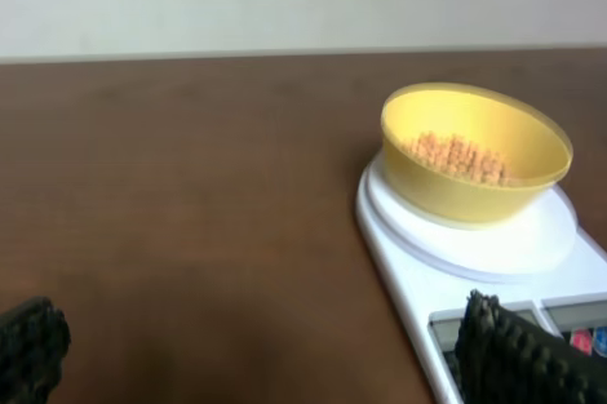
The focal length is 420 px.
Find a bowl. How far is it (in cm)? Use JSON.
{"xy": [446, 110], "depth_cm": 32.2}
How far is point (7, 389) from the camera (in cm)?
8.1
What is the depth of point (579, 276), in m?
0.265
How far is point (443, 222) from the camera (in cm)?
26.9
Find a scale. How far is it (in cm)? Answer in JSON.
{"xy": [528, 260], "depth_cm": 26.1}
